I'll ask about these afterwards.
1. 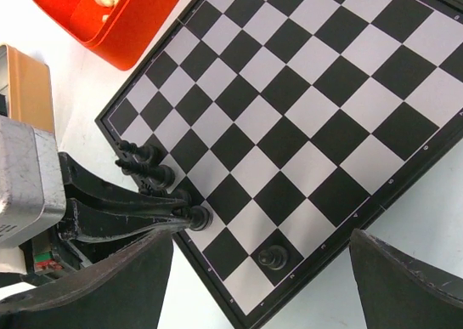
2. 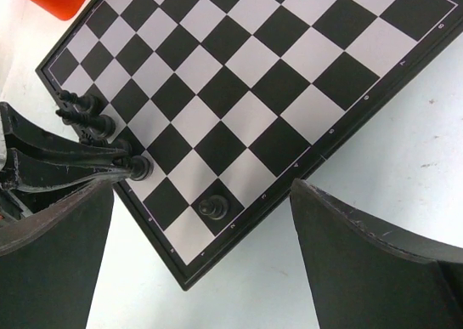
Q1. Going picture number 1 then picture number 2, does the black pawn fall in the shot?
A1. no

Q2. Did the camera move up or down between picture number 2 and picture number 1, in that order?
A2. up

